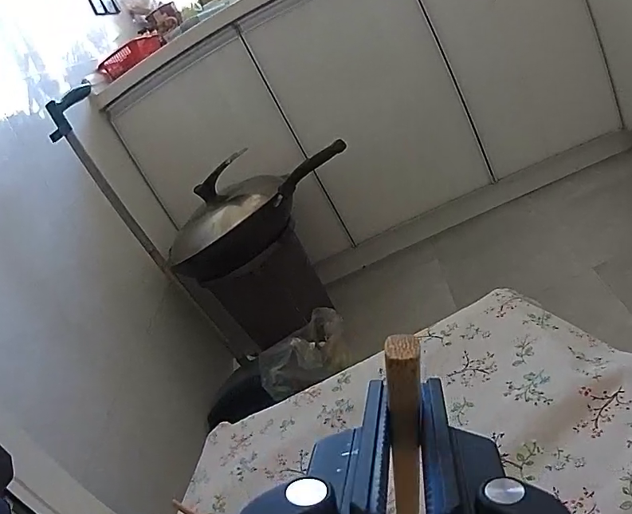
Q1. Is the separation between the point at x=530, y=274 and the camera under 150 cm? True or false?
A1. true

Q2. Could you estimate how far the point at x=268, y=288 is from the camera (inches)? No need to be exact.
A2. about 42 in

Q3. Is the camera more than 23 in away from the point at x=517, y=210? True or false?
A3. true

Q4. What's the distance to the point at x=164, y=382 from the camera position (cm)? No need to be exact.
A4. about 97 cm

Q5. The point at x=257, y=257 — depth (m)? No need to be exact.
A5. about 1.02 m

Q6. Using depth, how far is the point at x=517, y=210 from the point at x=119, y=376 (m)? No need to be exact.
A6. about 1.03 m

